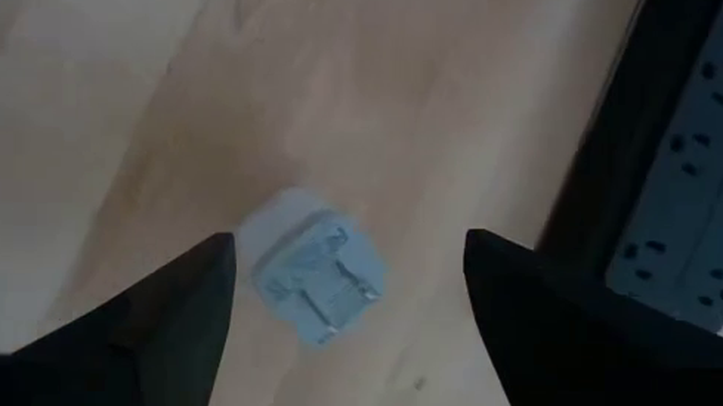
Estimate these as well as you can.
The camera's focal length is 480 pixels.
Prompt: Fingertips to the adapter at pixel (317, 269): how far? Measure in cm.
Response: roughly 3.0 cm

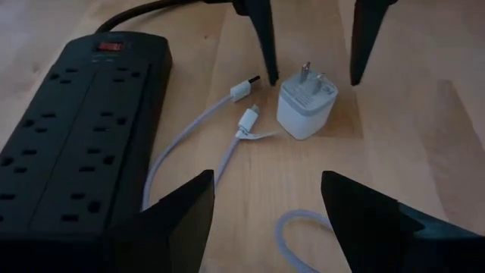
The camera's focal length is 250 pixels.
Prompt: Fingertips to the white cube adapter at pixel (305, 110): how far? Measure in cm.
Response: roughly 7.1 cm

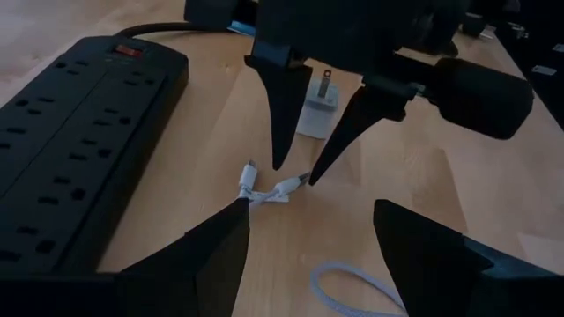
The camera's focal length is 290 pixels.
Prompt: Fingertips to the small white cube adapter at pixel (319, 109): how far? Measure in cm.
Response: roughly 13.8 cm

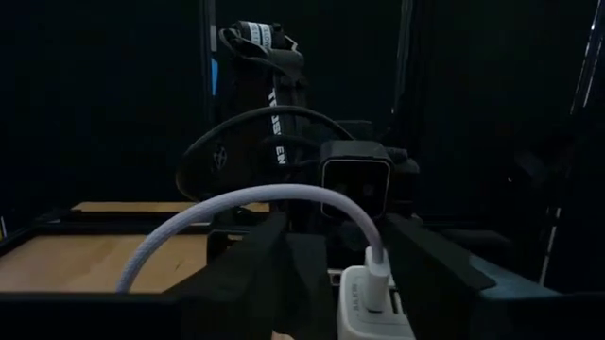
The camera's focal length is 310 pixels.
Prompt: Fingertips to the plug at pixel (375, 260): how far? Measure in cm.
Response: roughly 1.9 cm

